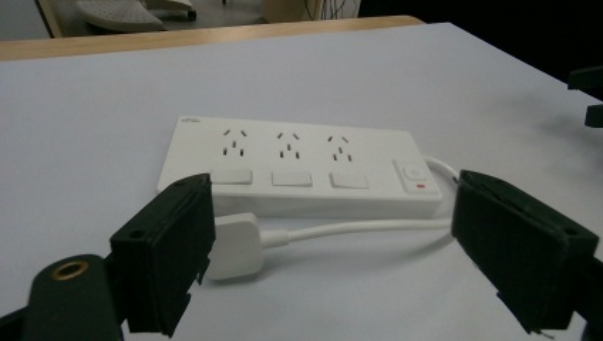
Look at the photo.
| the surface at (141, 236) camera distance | 6 centimeters |
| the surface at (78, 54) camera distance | 38 centimeters |
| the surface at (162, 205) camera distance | 8 centimeters |
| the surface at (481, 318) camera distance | 20 centimeters |
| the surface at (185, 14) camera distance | 201 centimeters |
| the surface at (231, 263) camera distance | 18 centimeters |
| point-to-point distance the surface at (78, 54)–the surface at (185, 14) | 192 centimeters |
